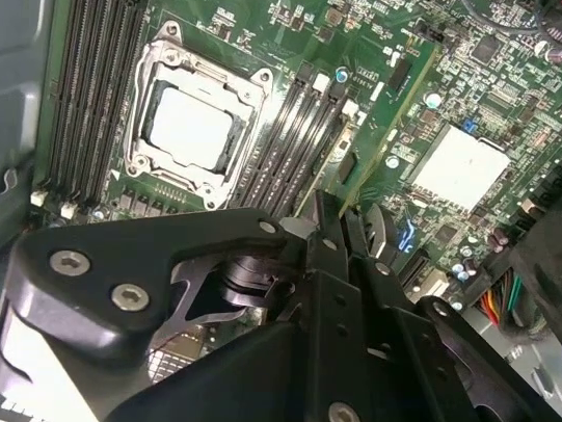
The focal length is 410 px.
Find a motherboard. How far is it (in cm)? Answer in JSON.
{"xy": [191, 102], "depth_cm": 24.0}
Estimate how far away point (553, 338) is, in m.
0.238
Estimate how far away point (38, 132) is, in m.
0.263
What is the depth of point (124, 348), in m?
0.069
